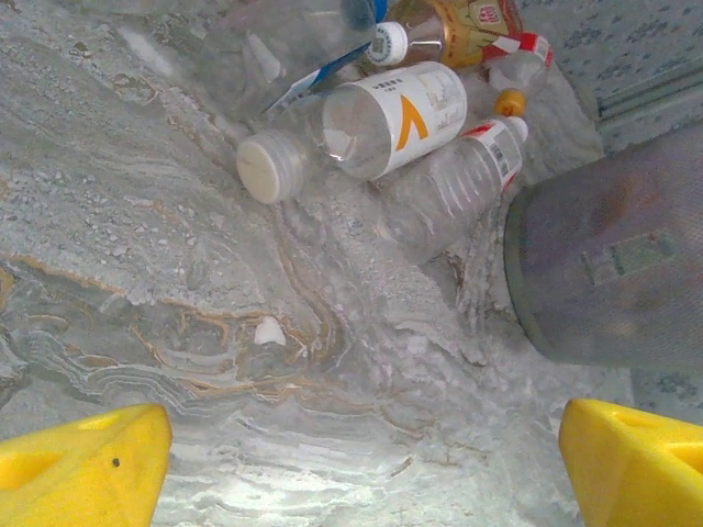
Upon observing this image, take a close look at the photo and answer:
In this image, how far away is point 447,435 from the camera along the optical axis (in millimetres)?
355

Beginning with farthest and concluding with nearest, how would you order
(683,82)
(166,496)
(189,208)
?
(683,82) → (189,208) → (166,496)

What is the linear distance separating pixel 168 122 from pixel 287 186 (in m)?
0.080

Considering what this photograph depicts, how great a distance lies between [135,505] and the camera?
81mm

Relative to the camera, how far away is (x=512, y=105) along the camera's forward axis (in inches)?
17.20

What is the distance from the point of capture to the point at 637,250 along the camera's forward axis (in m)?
0.352

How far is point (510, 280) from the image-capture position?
443 millimetres

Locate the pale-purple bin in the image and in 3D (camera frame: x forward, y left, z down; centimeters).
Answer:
(615, 264), at (36.5, -22.1, 0.0)

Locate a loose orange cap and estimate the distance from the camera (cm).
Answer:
[508, 103], 43.8 cm

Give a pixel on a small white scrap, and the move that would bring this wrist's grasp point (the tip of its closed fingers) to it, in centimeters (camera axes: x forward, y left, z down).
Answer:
(269,331), offset (17.6, 5.6, 0.7)

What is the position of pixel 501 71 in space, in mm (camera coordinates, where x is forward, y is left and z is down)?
(461, -156, -207)

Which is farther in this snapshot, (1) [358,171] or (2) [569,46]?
(2) [569,46]

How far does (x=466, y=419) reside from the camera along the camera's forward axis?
37.4 centimetres

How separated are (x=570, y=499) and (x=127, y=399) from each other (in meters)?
0.465

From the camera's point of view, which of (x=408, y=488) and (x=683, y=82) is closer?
(x=408, y=488)

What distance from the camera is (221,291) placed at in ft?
0.830

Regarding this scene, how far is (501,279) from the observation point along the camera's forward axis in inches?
17.43

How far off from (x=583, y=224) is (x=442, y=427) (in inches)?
8.78

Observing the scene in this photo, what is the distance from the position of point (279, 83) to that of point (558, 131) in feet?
1.567

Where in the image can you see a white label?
(434, 107)

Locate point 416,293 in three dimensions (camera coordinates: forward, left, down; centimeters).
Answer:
(35.9, -5.0, 2.5)
